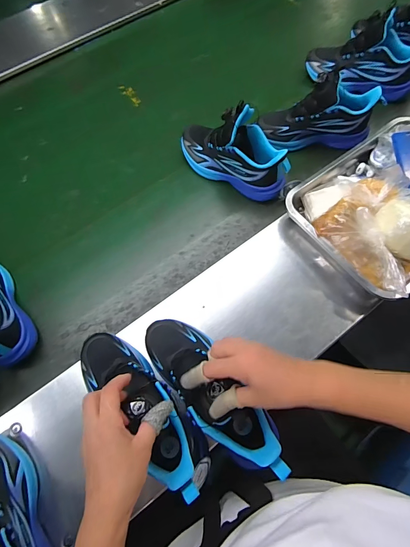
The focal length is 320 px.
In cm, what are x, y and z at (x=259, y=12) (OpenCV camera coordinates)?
(15.5, -74.7, 90.4)

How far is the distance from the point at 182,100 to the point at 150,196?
296mm

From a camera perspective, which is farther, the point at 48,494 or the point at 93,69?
the point at 93,69

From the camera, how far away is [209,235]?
63.7 centimetres

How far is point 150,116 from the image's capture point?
0.771m

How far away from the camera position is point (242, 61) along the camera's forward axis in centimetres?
84.8

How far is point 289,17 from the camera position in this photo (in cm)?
88.9

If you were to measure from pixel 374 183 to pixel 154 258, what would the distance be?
1.390 ft

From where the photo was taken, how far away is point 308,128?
652 millimetres

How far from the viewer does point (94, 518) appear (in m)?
0.280

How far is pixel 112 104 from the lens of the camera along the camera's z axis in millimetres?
800

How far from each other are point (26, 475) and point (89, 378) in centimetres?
15.0

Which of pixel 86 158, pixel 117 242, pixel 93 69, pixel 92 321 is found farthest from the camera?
pixel 93 69

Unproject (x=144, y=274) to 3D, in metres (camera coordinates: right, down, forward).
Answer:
(-0.117, 0.002, 0.609)

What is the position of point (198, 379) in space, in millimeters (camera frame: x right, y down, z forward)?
(-8, 127, 377)

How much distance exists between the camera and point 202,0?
3.062 feet

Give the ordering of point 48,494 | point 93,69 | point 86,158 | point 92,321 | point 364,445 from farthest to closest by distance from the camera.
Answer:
point 364,445
point 93,69
point 86,158
point 92,321
point 48,494

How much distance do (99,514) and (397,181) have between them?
61.7cm

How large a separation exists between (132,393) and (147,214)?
38.6 centimetres

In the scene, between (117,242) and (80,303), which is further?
(117,242)

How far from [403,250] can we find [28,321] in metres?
0.641

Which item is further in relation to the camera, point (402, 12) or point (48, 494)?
point (402, 12)

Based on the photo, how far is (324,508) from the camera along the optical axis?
0.867ft
